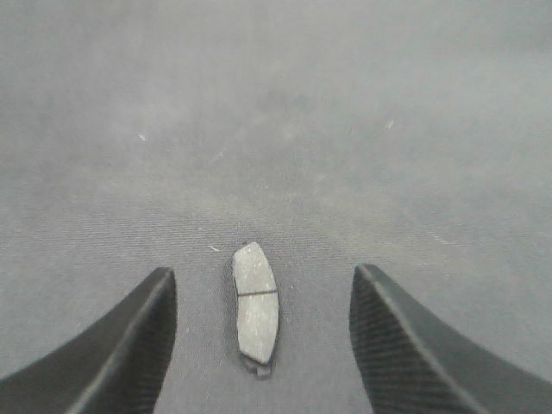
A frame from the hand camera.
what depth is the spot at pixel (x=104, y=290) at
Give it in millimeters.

347 mm

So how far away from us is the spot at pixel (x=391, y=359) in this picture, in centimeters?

9.0 cm

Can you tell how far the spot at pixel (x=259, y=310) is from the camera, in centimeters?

34.3 cm

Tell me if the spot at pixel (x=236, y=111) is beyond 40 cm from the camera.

Yes

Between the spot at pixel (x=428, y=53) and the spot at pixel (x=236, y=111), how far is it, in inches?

11.0 in

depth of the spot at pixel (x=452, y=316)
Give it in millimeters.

347 mm

